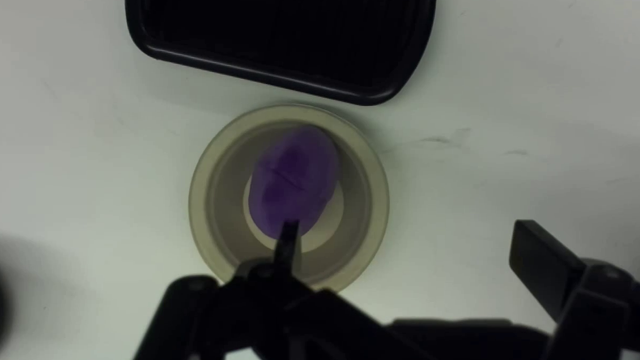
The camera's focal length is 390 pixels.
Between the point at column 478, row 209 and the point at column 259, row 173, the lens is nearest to the point at column 259, row 173.
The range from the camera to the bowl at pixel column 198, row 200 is 30.7 cm.
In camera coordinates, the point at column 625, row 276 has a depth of 11.2 cm.
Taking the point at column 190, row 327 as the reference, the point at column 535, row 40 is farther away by 24.9 cm.
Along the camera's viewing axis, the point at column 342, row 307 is 9.3 cm out.
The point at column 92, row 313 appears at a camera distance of 34.8 cm.
